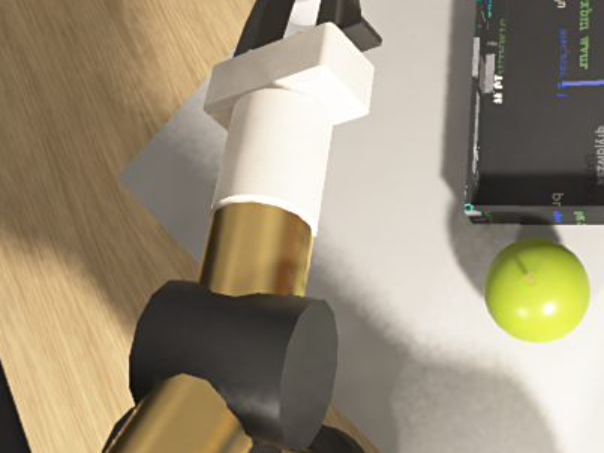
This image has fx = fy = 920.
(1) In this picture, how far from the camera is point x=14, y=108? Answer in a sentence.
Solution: It's roughly 33.8 inches from the lens.
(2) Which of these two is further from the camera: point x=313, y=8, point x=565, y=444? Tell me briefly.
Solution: Point x=313, y=8.
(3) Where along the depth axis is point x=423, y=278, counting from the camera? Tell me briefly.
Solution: Somewhere near 26.7 inches.
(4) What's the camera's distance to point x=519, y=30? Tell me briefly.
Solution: About 27.6 inches from the camera.
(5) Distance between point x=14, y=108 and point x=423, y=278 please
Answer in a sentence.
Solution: My estimate is 16.7 inches.
